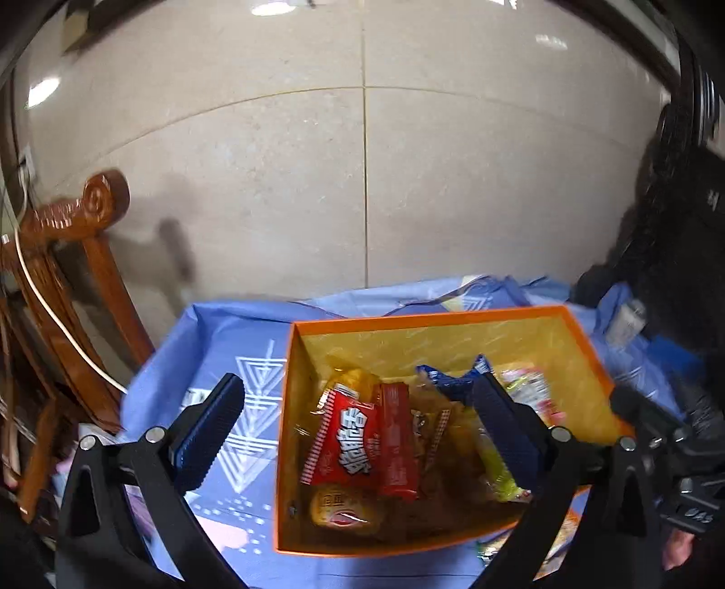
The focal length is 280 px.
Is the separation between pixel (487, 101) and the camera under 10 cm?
No.
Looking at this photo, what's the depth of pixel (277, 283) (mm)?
431 mm.
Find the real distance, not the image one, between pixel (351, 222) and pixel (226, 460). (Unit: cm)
34.7 cm.
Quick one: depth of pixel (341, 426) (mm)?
231 mm.
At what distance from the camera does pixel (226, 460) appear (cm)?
26.7 cm.
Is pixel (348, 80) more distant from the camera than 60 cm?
No.
